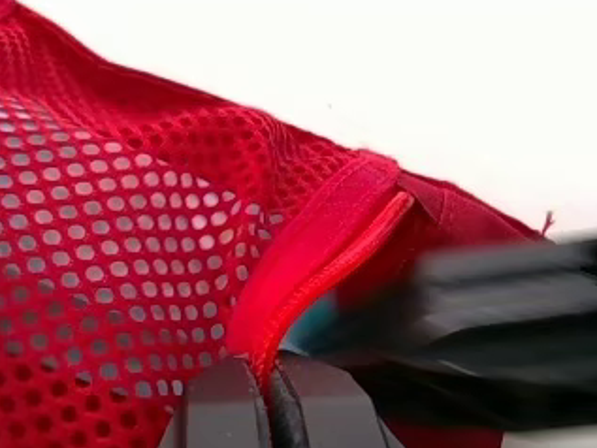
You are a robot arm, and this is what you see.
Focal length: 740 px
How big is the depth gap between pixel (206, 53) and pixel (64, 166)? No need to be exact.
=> 12 centimeters
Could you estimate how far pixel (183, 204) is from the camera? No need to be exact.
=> 13 centimeters
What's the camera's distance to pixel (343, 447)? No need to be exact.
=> 7 centimeters
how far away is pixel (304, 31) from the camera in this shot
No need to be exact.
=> 28 centimeters
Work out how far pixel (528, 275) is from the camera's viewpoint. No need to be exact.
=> 12 centimeters
